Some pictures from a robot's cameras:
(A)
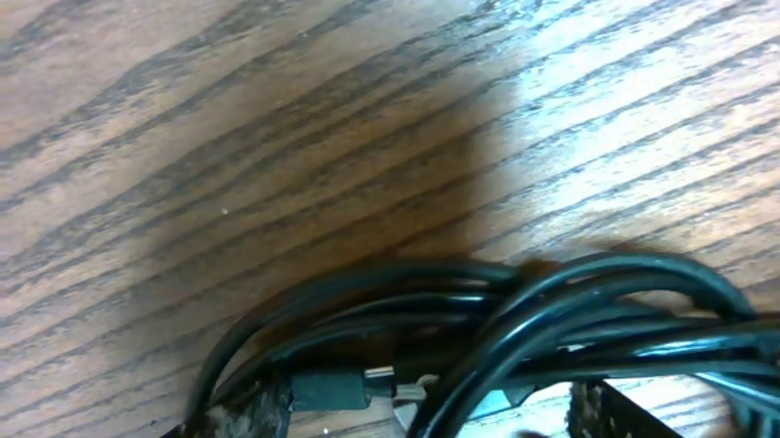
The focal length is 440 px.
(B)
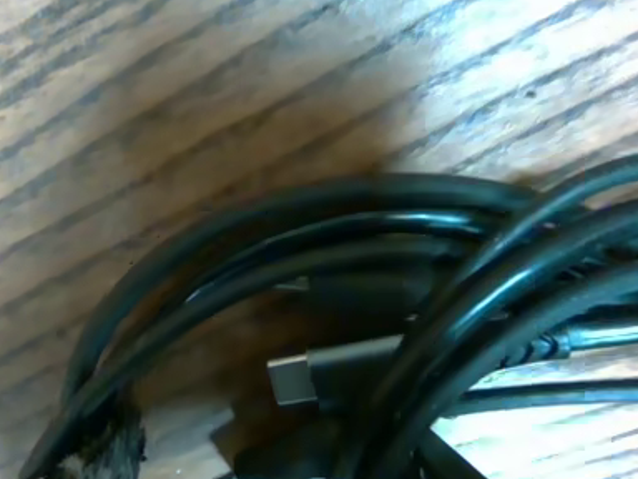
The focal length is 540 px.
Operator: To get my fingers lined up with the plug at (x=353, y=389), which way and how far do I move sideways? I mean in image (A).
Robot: 0.7 in to the left
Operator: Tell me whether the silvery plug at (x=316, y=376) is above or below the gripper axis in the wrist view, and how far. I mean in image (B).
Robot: 0.6 in up
